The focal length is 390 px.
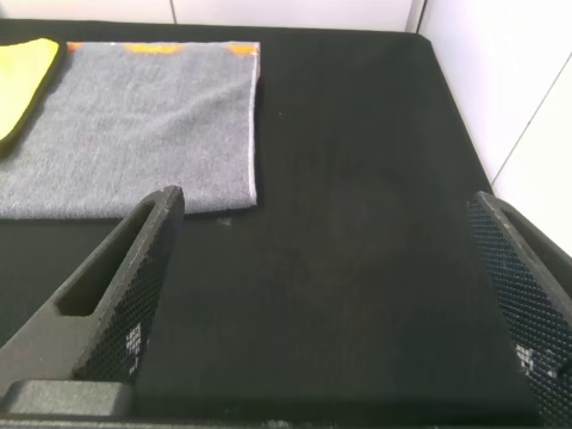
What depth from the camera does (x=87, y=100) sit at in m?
0.507

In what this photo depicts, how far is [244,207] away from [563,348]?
0.341 meters

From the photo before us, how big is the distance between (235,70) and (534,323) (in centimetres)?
53.6

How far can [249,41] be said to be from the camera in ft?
2.100

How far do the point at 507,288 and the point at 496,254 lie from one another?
0.010m

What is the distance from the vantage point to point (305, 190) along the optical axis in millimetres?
420

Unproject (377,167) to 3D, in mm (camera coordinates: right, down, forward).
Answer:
(106, -54, 447)

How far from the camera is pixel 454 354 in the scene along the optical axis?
0.996 ft

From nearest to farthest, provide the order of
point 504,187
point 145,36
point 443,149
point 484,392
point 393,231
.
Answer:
point 484,392
point 393,231
point 504,187
point 443,149
point 145,36

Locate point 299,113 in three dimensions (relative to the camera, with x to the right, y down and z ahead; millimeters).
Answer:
(18, -133, 514)

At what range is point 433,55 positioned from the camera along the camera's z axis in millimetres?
631

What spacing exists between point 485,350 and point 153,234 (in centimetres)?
30.2

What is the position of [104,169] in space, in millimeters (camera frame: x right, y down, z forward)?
(-199, -49, 426)

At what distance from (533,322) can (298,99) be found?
48.9 cm

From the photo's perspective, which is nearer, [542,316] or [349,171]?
[542,316]

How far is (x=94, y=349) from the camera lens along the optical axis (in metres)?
0.071

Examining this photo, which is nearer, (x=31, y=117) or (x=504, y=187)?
(x=504, y=187)

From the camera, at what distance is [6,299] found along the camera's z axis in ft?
1.093

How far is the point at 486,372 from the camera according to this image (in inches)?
11.60

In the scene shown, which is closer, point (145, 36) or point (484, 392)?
point (484, 392)

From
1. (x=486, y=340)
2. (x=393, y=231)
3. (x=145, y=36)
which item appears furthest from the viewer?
(x=145, y=36)

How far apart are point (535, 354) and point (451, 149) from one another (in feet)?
1.399

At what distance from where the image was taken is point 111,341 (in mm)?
77
